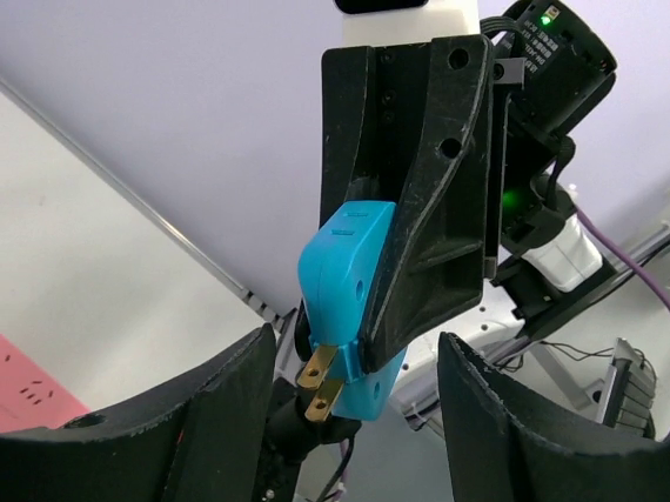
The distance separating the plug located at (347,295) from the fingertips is 0.028 m.
